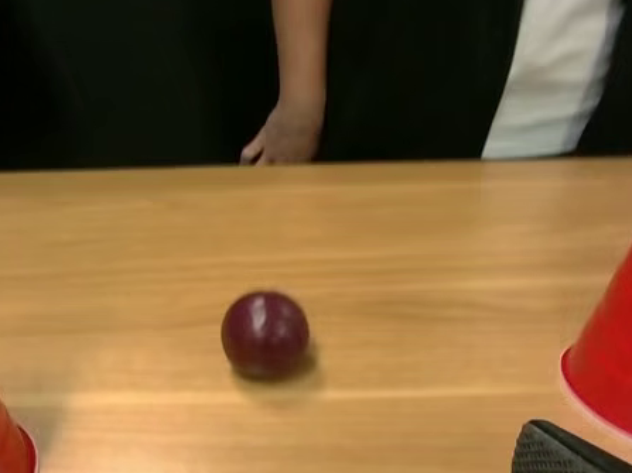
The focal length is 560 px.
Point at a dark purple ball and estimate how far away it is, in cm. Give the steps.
Location: (263, 326)
Opposite edges: (222, 335), (308, 335)
Apparent size = 308 − 222 = 86 px
Real size ≈ 5.0 cm
Distance from the camera = focal length × real size / apparent size = 560 × 5.0 / 86 = 32.6 cm
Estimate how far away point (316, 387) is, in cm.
32.6
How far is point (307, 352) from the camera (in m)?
0.35
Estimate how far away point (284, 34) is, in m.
0.64
